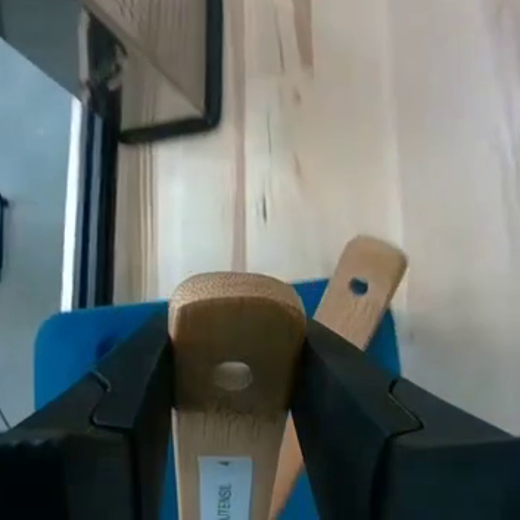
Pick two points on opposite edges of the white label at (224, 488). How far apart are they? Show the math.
True size: about 1.2 cm
Endpoints: (199, 488), (251, 488)
Size in pixels = 251 - 199 = 52 px
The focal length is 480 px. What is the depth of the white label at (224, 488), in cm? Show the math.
Depth = focal length * true size / size in pixels = 480 * 1.2 / 52 = 11.1 cm
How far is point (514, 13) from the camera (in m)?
0.24
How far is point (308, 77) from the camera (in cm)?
29.0
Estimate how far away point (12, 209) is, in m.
1.60
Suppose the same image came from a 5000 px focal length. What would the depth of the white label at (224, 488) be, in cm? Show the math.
Depth = focal length * true size / size in pixels = 5000 * 1.2 / 52 = 115.4 cm
